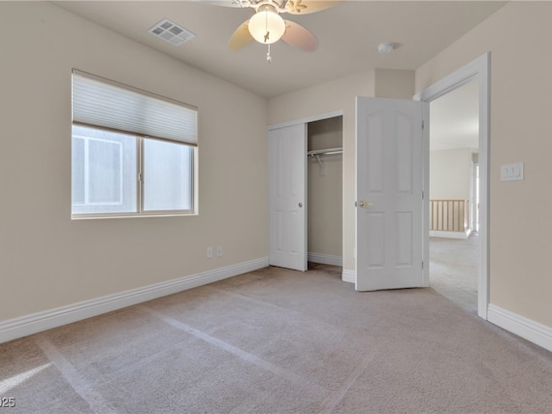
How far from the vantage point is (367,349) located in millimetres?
1859

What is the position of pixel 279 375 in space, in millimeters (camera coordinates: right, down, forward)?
(20, 933, 1570)

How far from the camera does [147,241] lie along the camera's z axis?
278 centimetres

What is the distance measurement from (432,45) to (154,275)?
11.6ft

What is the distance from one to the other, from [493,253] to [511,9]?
1830 mm

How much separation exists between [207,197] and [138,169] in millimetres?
866

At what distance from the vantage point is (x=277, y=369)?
162 cm

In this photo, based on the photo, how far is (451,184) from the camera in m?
8.12

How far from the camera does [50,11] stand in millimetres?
2127

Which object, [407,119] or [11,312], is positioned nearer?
[11,312]

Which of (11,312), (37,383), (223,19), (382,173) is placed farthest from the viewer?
(382,173)

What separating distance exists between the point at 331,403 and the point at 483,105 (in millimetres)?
2486

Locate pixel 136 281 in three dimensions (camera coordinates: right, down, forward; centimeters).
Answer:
(-133, 71, 268)

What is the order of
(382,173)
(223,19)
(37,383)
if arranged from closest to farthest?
(37,383)
(223,19)
(382,173)

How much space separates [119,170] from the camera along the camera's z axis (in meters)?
2.58

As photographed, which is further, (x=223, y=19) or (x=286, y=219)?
(x=286, y=219)

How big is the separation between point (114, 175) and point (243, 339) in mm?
1814

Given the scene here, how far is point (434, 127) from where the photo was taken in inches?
236

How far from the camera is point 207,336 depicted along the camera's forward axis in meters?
2.01

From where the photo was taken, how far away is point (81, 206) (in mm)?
2328

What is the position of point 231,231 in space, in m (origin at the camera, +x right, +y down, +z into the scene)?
(-0.59, 0.32, 3.70)

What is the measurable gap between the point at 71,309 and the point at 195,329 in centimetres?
103

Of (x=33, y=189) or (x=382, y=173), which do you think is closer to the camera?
(x=33, y=189)
